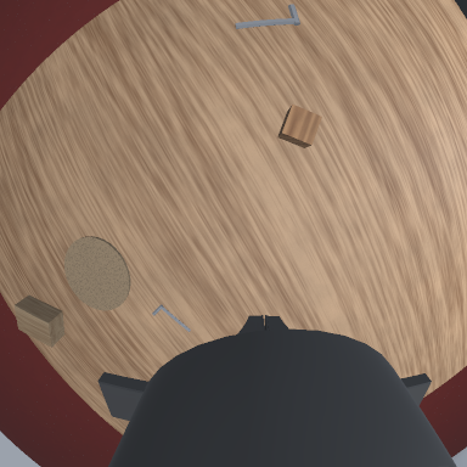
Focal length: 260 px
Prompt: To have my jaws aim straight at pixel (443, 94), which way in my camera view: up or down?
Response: Up

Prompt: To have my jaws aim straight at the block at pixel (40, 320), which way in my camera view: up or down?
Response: Down

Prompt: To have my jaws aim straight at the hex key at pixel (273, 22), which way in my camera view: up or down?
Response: Up

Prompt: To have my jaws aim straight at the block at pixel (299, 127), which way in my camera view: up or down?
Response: Up

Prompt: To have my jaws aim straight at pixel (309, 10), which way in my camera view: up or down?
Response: Up

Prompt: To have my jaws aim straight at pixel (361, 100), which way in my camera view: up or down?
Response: Up

